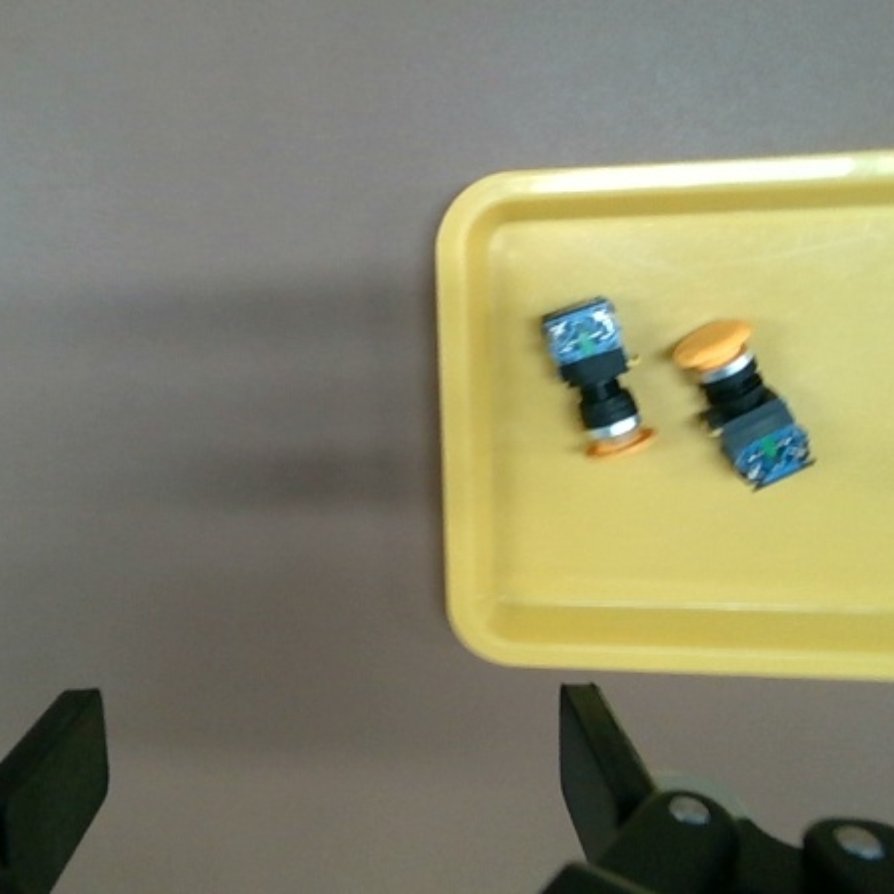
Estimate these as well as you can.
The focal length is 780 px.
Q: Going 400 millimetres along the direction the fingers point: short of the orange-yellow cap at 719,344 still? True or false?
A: false
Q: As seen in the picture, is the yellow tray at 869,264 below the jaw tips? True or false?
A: false
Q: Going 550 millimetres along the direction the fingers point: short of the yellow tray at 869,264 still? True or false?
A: false
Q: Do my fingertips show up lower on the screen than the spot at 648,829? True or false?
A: false
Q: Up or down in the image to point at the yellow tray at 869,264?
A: up
